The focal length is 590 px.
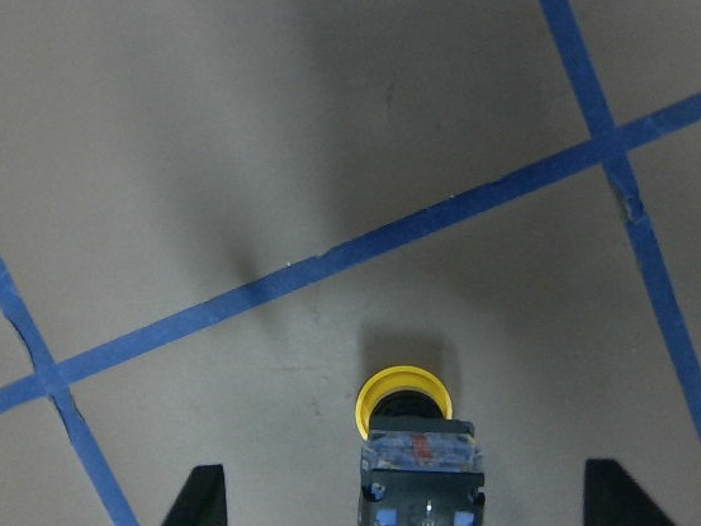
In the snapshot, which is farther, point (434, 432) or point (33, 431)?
point (33, 431)

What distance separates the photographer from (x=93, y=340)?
0.775 ft

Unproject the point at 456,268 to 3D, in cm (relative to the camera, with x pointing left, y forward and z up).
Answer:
(-4.2, 23.1, -0.2)

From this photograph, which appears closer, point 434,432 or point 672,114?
point 434,432

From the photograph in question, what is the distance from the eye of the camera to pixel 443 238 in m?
0.229

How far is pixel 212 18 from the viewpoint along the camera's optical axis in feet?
0.712

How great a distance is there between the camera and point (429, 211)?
0.227 m

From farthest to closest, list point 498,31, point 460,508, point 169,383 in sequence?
point 169,383
point 498,31
point 460,508

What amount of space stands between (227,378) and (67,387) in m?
0.065

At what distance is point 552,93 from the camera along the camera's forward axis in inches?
8.68

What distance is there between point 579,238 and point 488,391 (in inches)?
2.78

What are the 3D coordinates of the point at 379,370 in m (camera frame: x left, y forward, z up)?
(-0.012, 0.237, -0.044)

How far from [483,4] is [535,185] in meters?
0.070

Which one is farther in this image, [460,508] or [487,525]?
[487,525]

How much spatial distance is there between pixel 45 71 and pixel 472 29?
0.525 ft

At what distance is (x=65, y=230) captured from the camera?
0.229 m

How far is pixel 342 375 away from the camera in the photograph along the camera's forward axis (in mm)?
238

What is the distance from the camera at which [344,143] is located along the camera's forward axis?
22.4cm

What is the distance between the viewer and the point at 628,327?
0.769 feet

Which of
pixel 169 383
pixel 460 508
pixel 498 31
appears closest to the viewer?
pixel 460 508

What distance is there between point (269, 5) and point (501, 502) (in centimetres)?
21.9

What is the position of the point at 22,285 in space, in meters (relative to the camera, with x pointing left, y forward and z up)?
(0.130, 0.233, -0.009)

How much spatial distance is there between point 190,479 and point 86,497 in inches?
5.52
